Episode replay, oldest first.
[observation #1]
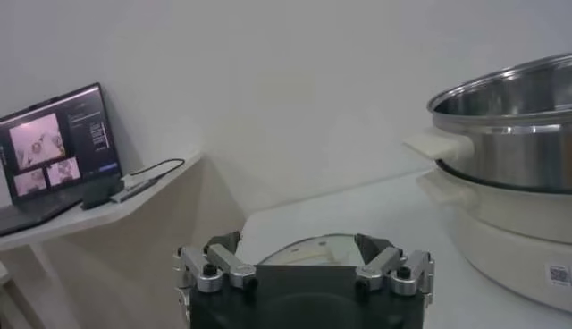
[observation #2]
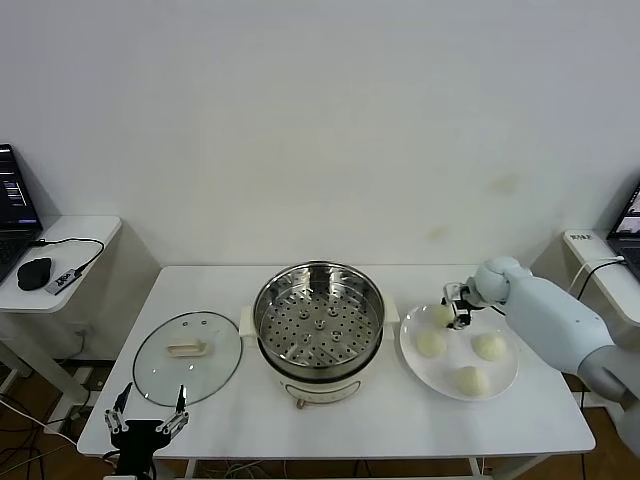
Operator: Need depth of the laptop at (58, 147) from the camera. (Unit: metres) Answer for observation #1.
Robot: 0.775 metres
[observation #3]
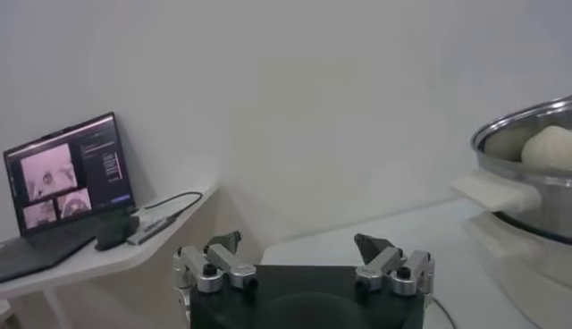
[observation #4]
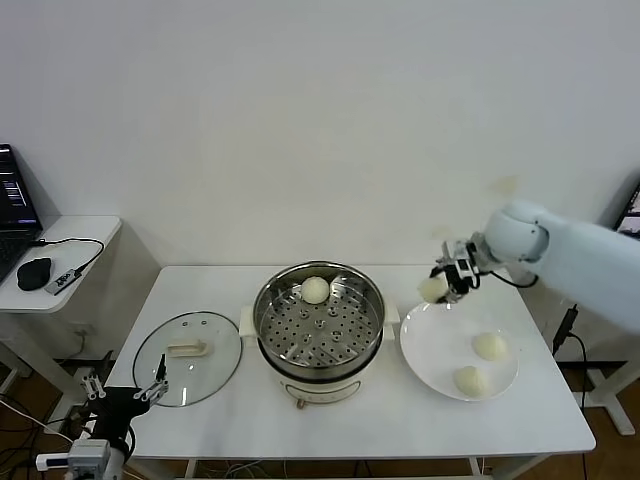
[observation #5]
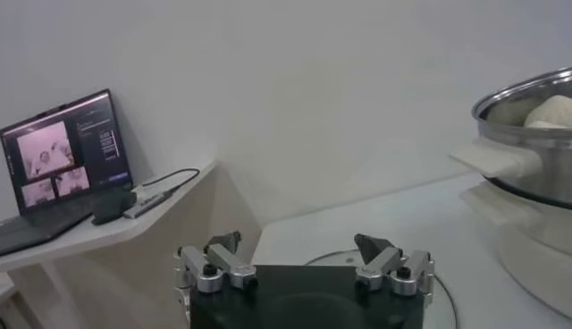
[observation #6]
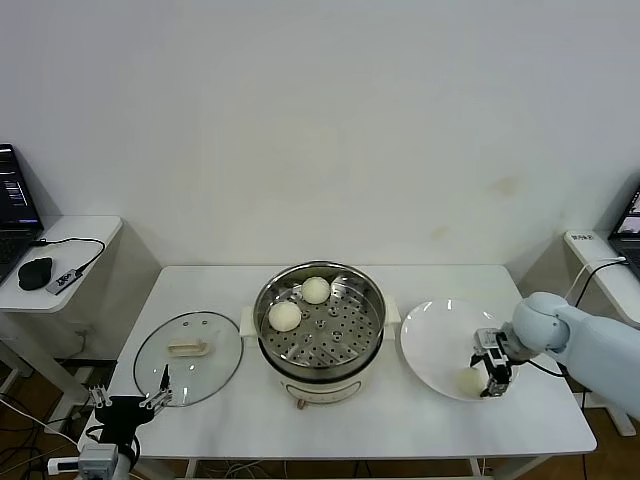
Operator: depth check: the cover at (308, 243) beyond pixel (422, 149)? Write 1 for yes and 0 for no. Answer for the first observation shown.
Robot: 1
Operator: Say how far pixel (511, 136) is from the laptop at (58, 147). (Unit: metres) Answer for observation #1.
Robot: 0.961 metres
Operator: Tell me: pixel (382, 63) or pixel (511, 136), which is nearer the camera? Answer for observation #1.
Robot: pixel (511, 136)
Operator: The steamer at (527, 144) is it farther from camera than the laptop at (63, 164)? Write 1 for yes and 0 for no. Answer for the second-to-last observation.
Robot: 0
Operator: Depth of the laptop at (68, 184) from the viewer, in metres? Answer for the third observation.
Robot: 0.754 metres
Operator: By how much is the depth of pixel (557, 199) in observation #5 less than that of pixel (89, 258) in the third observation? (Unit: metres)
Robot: 0.218 metres
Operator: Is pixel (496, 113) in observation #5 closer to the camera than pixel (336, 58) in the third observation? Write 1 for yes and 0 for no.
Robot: 1
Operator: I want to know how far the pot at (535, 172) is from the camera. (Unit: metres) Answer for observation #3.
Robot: 0.266 metres
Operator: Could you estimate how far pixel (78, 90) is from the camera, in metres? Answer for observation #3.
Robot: 0.744 metres
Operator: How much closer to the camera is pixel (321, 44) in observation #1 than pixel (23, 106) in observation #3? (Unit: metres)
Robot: 0.104 metres
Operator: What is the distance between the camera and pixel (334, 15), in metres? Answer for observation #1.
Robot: 0.649 metres
